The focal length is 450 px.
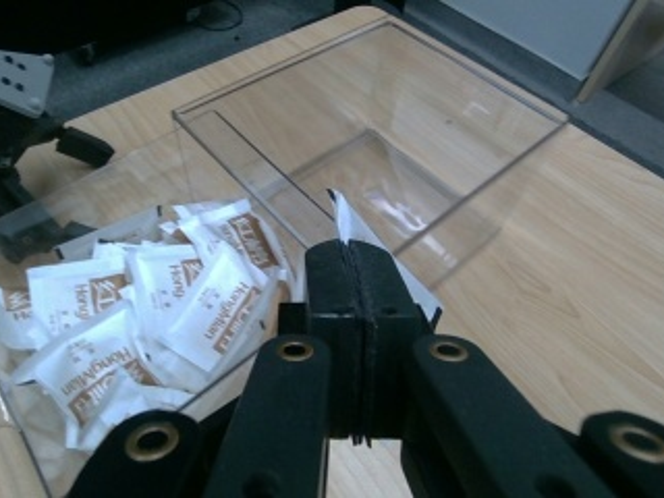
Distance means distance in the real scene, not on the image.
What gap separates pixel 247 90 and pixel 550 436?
27.8 centimetres

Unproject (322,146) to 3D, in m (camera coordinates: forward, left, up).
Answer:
(0.407, 0.009, 0.093)

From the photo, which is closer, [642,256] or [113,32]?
[642,256]

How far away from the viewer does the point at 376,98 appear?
0.40 meters

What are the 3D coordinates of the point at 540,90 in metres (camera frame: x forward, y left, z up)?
(1.511, -0.678, 0.520)

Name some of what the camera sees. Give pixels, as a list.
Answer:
- clear box (476, 94)

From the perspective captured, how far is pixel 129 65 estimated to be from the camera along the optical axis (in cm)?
143.6

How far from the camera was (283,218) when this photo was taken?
22.2 cm

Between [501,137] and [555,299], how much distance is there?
0.12 m

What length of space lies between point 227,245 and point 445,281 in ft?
0.55

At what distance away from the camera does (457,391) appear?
0.210 ft

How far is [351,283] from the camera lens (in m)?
0.10

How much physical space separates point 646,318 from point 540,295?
7.5 cm

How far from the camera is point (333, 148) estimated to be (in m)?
0.41

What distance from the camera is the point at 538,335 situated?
12.70 inches

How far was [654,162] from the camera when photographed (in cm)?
134.6

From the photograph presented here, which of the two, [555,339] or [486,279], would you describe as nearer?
[555,339]

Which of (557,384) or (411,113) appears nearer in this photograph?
(557,384)
